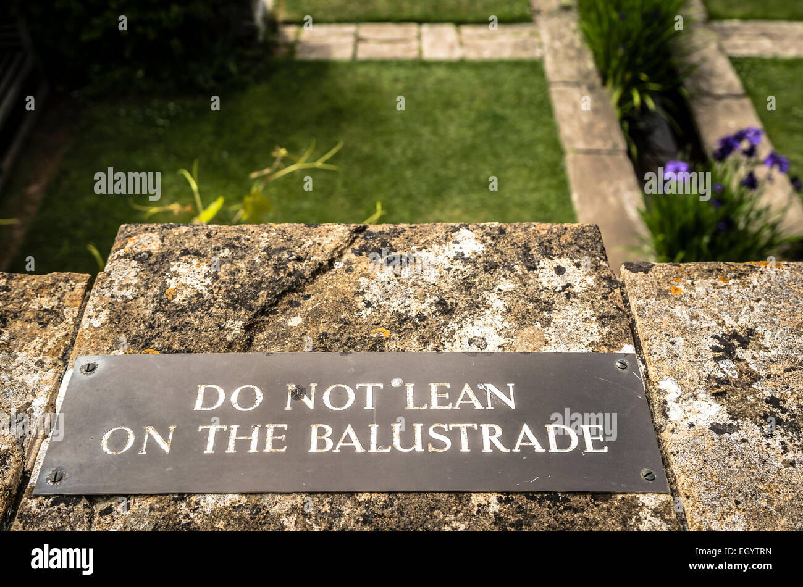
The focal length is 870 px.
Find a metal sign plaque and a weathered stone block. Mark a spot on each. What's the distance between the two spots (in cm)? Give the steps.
Metal sign plaque: pixel (352, 424), depth: about 50.4 cm
Weathered stone block: pixel (356, 315), depth: about 54.2 cm
Gap across the image: about 6.3 cm
Depth gap = 54.2 - 50.4 = 3.8 cm
Total distance = sqrt(gap across the image^2 + depth gap^2) = sqrt(6.3^2 + 3.8^2) = 7.4 cm
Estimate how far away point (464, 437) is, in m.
0.501
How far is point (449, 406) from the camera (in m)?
0.509
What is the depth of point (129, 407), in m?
0.510
